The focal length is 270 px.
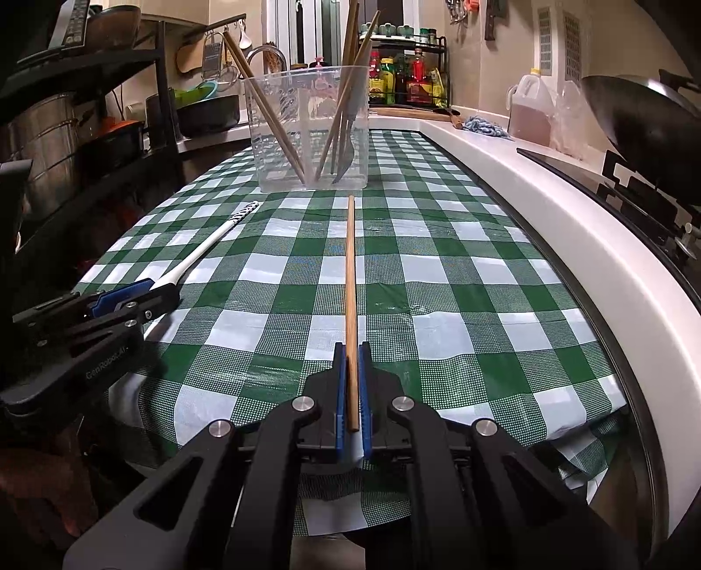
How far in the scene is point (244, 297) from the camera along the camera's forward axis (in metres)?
0.167

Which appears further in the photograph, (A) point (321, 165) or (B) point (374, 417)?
(A) point (321, 165)

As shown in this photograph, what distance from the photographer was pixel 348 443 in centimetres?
9.6

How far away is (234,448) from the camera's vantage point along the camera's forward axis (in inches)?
2.42

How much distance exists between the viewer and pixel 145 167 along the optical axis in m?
0.593

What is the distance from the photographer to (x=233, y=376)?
121 millimetres

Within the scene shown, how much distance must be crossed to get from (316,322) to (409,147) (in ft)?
1.706

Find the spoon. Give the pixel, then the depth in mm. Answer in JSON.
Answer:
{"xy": [199, 251], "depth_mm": 207}

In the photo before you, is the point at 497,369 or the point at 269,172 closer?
the point at 497,369

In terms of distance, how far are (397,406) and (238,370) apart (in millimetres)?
85

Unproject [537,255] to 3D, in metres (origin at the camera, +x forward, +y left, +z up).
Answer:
(0.200, -0.170, 0.029)

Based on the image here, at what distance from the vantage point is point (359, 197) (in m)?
0.292

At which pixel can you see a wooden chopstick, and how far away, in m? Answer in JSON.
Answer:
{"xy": [351, 281], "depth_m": 0.172}

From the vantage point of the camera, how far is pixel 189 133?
642 mm

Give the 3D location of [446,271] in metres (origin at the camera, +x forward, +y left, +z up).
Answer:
(0.185, -0.069, 0.011)

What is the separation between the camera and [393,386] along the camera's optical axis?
93 mm

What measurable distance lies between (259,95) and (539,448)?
38.6cm

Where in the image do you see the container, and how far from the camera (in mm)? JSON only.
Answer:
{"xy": [307, 132], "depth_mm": 276}

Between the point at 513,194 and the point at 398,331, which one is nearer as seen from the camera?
the point at 398,331

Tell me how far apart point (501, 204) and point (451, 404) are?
268 mm
